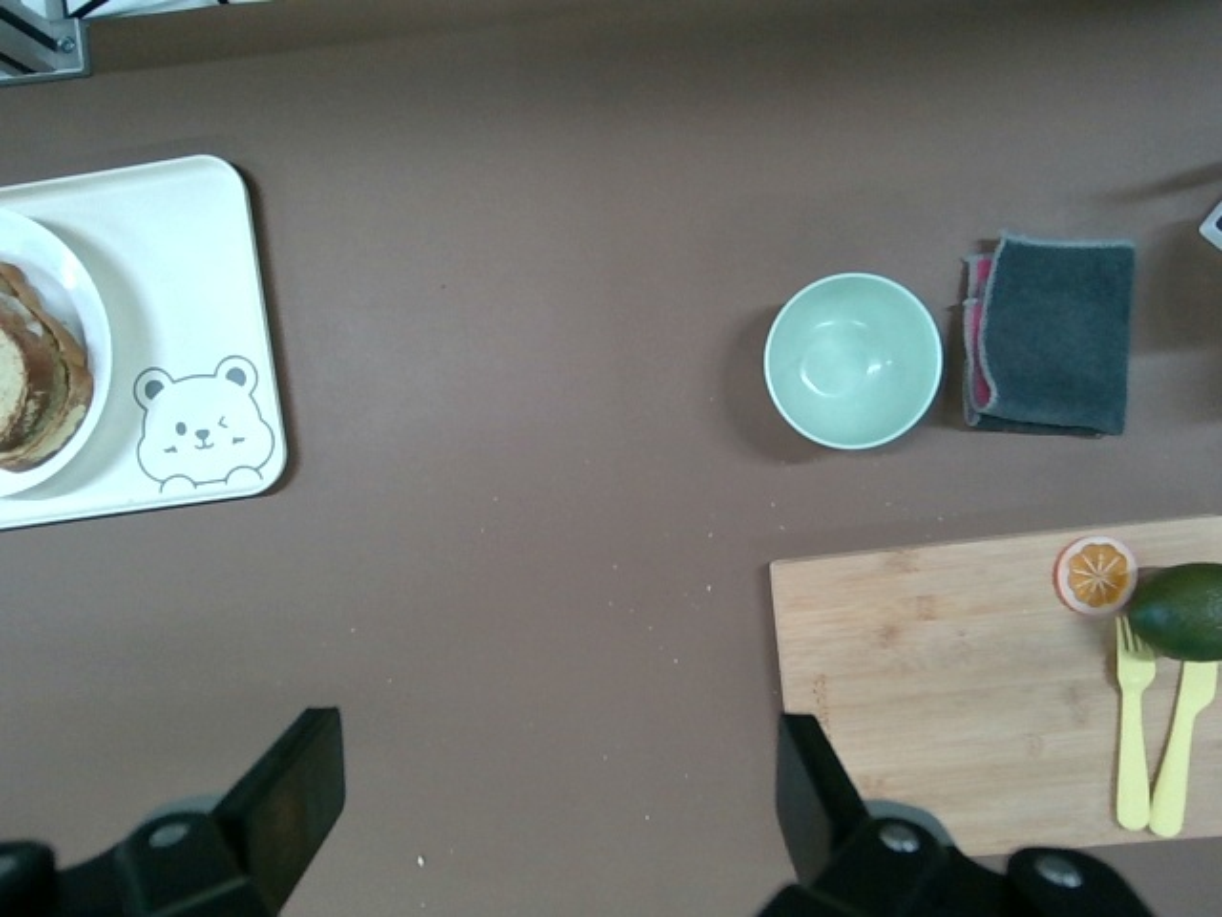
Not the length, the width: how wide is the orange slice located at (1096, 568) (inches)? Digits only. 2.3
